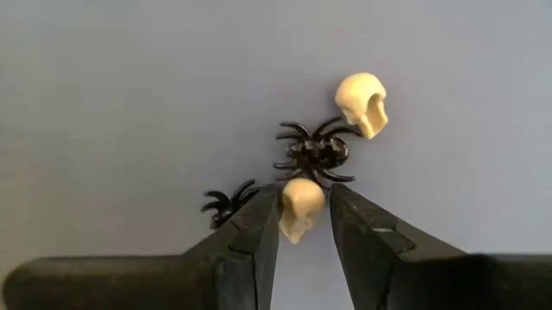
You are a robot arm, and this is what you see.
Tell me the x, y and z of the black spider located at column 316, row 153 as seen from the camera, in centimeters, with x right, y down, z forward. -> (1.6, 0.0, 10.6)
